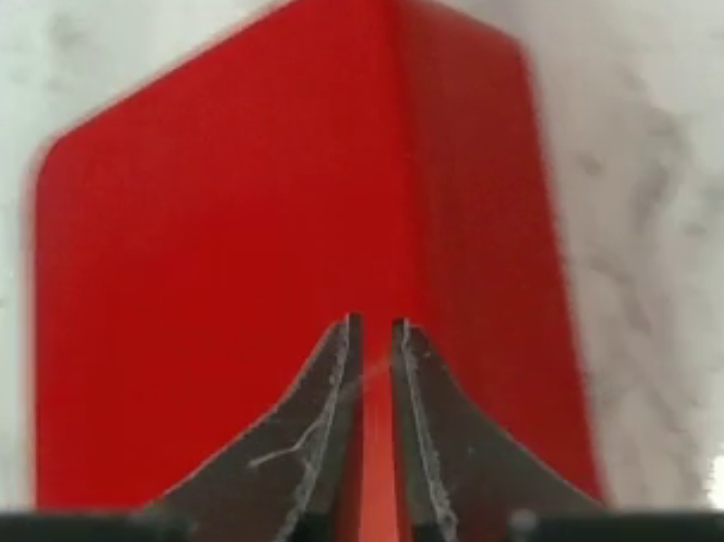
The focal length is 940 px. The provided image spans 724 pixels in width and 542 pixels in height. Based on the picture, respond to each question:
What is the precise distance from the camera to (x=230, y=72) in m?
0.269

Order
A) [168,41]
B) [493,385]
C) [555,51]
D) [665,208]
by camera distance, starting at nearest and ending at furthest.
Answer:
1. [493,385]
2. [665,208]
3. [555,51]
4. [168,41]

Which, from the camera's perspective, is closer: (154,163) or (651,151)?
(651,151)

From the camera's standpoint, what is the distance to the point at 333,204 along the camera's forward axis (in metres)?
0.236

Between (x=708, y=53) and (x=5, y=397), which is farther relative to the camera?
(x=5, y=397)

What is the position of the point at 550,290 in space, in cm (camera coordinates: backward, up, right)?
(-25.5, -0.5, 5.2)

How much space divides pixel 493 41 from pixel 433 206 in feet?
0.229

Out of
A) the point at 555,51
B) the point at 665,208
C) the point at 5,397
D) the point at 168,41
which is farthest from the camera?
the point at 5,397

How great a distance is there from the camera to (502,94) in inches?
10.27

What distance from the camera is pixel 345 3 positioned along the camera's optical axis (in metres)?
0.240

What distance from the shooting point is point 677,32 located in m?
0.246

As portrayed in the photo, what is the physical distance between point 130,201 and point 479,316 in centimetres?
12.9

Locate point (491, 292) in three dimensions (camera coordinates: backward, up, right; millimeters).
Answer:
(-233, -5, 32)

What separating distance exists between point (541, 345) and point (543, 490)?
0.163 metres

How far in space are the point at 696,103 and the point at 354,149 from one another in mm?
91

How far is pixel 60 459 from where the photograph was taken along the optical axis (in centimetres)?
31.5

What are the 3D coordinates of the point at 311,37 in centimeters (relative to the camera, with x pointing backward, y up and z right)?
(-24.7, 6.3, -1.3)

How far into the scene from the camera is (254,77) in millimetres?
261

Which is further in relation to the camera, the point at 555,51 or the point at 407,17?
the point at 555,51

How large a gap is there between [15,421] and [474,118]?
1.055 ft

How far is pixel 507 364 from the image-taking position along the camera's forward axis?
23.1 centimetres

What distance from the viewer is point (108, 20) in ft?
1.452

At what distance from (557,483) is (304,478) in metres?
0.024
